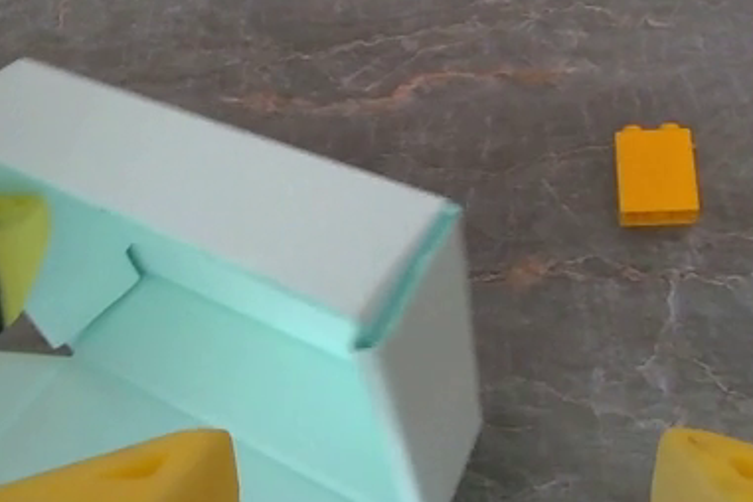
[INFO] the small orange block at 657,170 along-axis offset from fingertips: 22.4 cm.
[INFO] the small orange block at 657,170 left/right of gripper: Right.
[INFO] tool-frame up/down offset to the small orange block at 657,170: Down by 6.9 cm.
